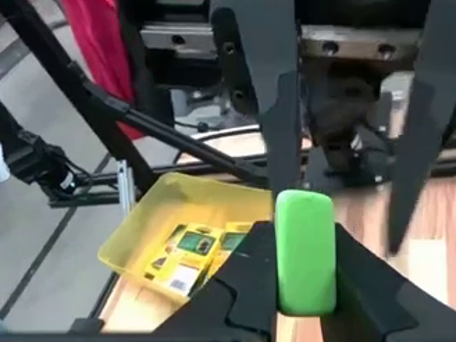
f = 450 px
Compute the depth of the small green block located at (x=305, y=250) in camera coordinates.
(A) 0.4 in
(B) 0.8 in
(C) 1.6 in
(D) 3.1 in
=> D
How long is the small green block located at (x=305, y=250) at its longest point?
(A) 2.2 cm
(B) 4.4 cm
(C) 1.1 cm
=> A
